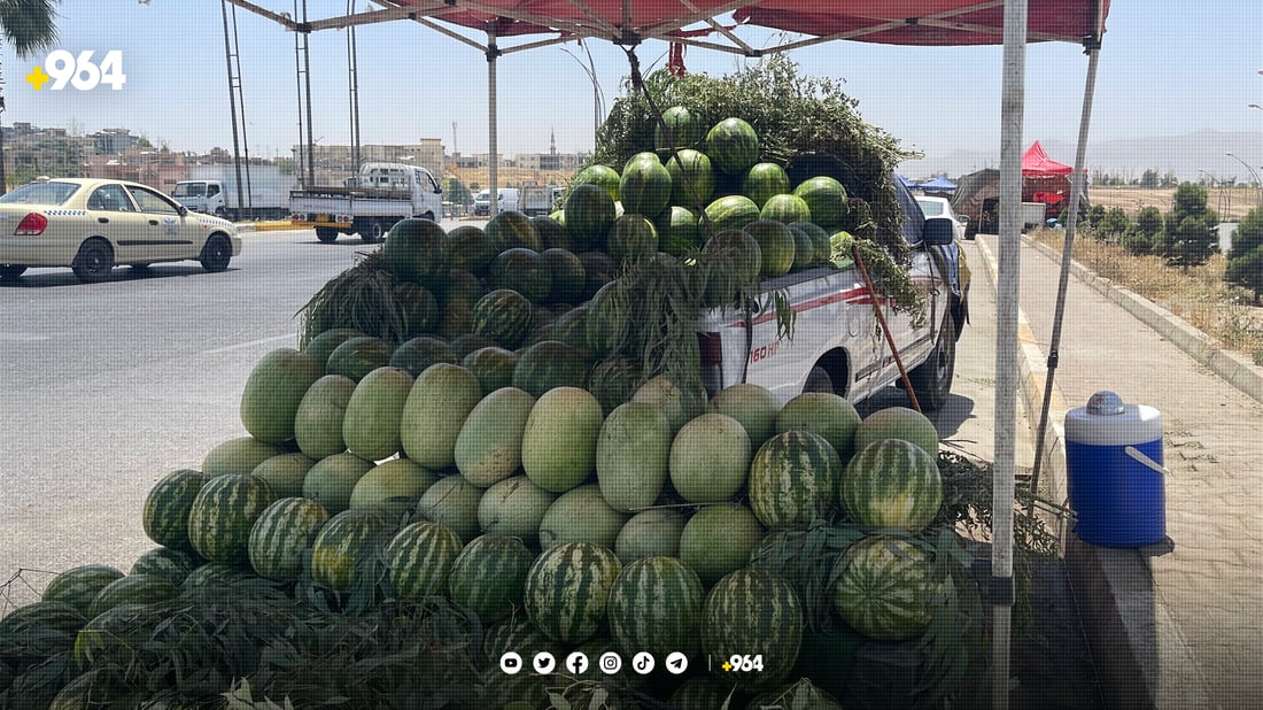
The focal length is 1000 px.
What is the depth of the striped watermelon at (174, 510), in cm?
342.2
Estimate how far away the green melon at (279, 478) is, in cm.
357.7
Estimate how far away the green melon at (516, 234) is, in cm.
507.8
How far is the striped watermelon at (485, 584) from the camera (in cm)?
288.1
